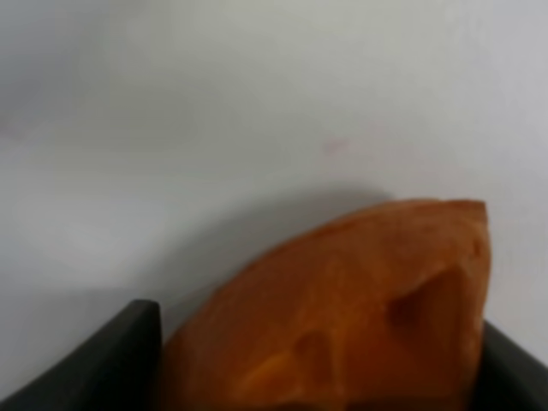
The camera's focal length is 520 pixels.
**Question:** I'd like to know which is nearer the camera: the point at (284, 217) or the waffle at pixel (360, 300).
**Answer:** The waffle at pixel (360, 300)

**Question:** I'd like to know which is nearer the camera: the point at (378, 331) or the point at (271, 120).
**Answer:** The point at (378, 331)

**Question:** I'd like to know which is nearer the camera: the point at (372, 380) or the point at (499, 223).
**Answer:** The point at (372, 380)

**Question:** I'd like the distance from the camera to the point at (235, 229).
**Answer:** 10.8 cm

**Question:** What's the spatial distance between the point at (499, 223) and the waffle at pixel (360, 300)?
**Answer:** 4.5 cm

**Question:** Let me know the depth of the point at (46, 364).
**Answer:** 11.5 cm

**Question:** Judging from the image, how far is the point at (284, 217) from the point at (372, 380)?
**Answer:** 3.8 cm

